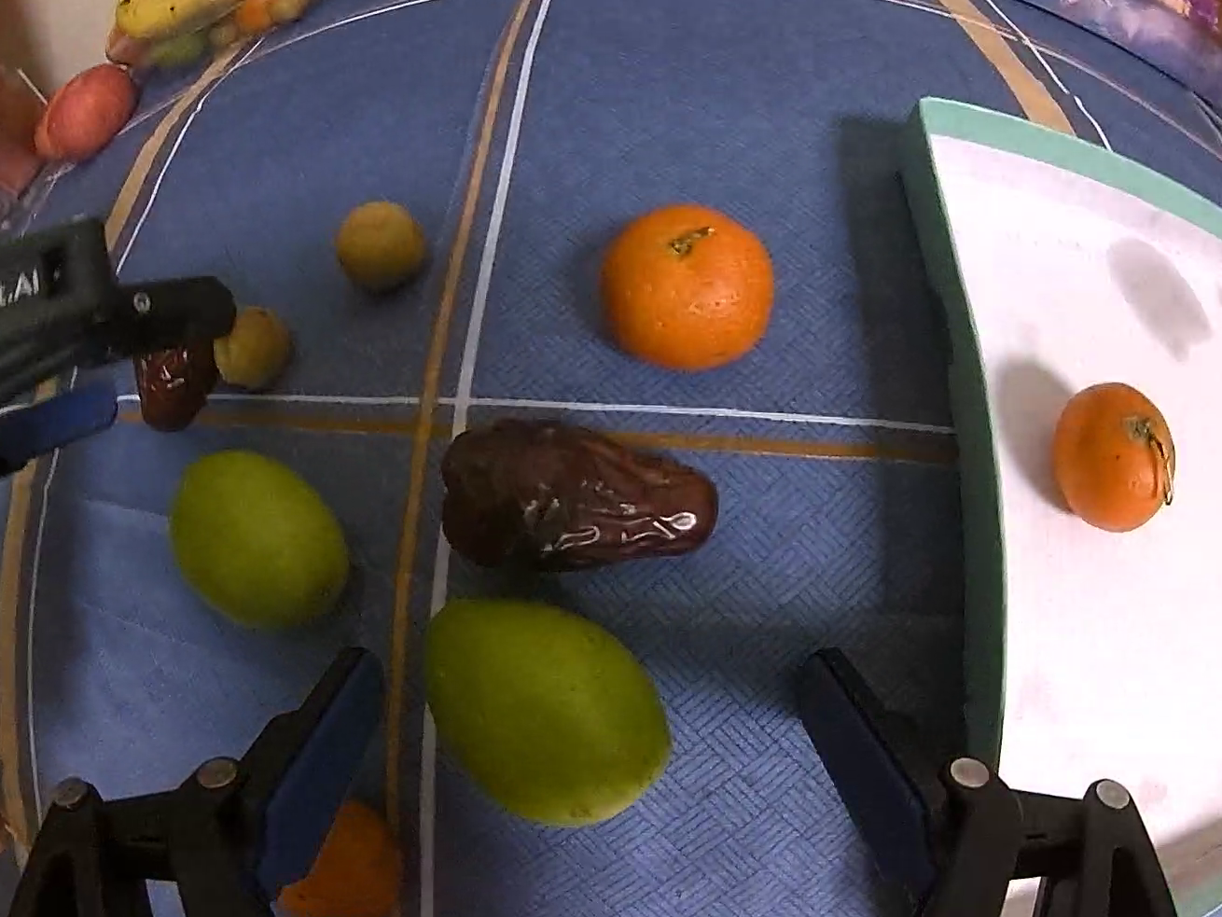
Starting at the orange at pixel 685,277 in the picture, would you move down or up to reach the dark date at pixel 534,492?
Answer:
down
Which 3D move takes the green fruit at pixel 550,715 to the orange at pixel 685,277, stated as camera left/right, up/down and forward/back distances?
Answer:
2.6 centimeters to the right; 8.0 centimeters up; 1.8 centimeters forward
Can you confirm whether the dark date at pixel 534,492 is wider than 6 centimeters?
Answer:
no
